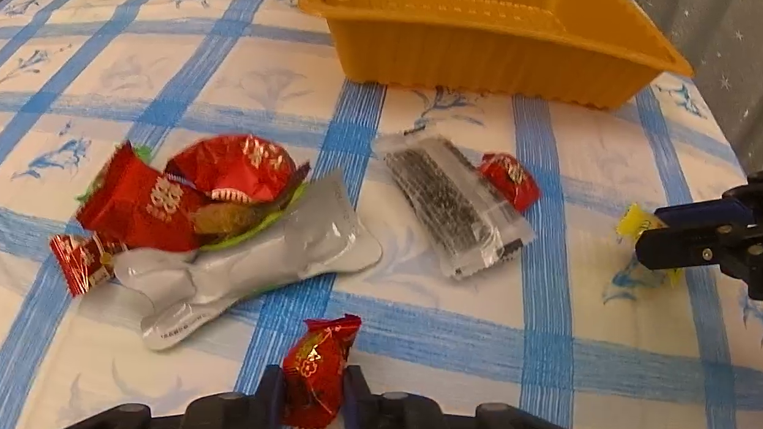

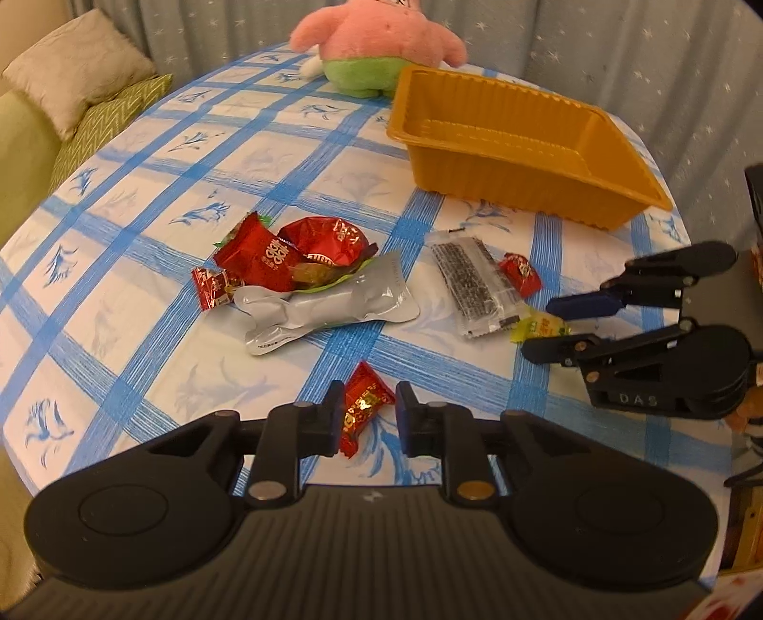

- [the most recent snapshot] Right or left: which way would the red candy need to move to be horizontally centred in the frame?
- left
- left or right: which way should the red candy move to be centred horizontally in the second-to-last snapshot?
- right
